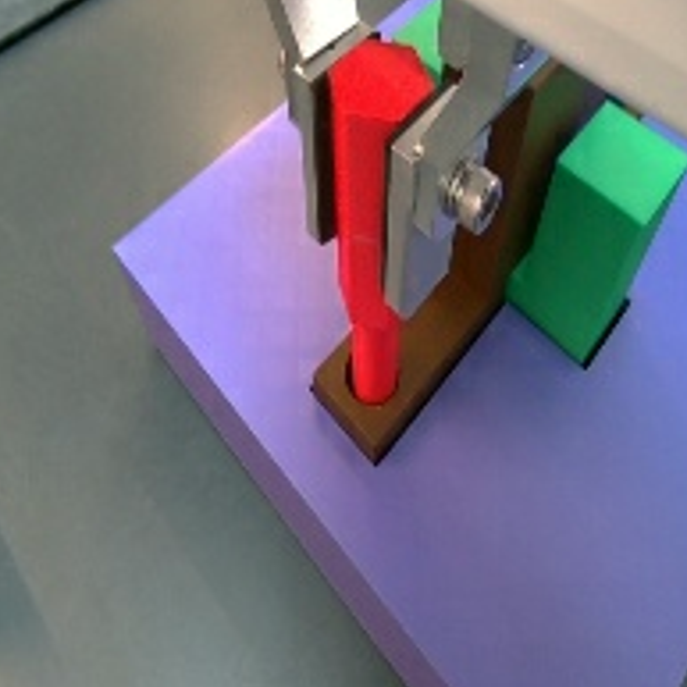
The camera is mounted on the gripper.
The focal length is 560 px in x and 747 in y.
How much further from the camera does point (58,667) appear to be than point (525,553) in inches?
It's 1.6 inches deeper.
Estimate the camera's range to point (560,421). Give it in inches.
It's 7.5 inches away.
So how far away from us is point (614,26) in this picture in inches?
Looks like 2.5 inches.
